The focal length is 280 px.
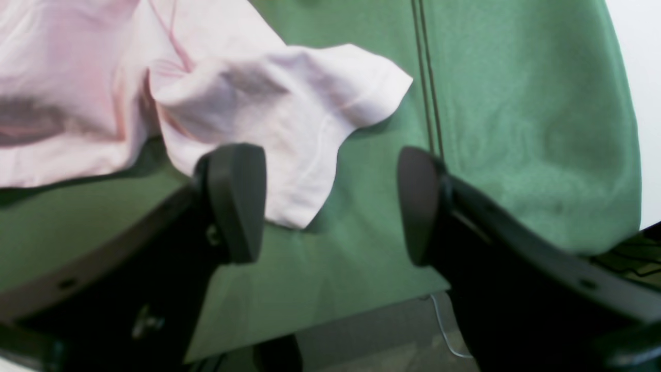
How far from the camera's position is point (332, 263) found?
220 mm

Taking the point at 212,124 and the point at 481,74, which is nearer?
the point at 212,124

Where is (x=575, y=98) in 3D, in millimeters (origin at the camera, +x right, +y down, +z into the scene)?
(206, -74, 236)

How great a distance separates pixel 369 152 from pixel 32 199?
0.25 meters

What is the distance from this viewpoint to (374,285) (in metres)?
0.22

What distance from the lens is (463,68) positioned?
0.751 feet

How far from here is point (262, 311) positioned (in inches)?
8.43

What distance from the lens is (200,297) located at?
0.08m

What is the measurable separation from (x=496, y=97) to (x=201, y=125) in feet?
0.75

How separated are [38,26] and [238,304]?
24.6cm

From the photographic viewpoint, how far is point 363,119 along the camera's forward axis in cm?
22.0

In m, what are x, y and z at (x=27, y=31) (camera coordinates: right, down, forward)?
(-0.216, -0.110, 0.196)

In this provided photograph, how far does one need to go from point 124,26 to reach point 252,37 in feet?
0.30

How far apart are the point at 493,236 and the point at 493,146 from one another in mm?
196

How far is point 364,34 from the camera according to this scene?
0.732ft

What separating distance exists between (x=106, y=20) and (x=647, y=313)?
300 millimetres

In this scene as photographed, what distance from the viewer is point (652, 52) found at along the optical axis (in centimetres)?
25.3

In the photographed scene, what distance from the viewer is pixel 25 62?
7.65 inches

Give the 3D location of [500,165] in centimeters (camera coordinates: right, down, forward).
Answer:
(13.8, -1.7, 23.0)
